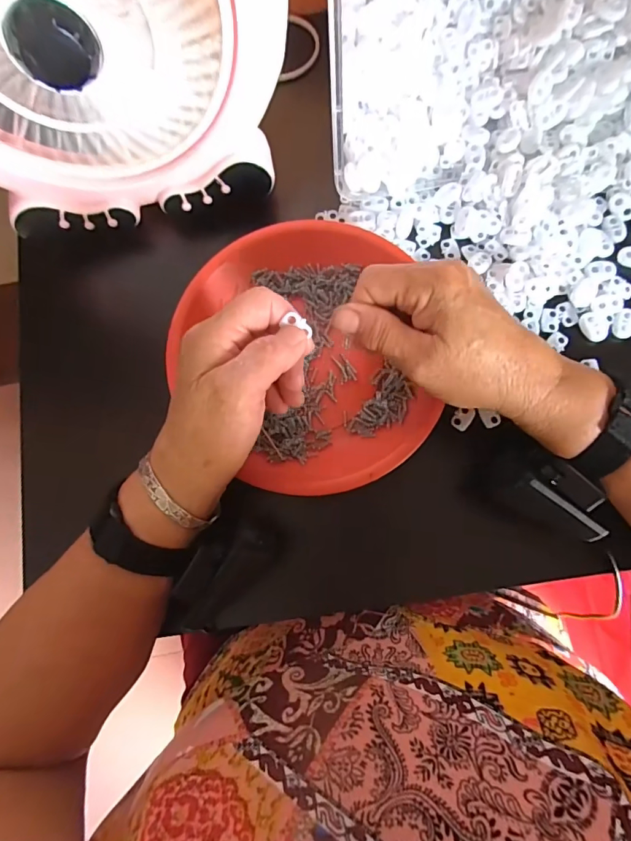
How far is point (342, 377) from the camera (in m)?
0.30
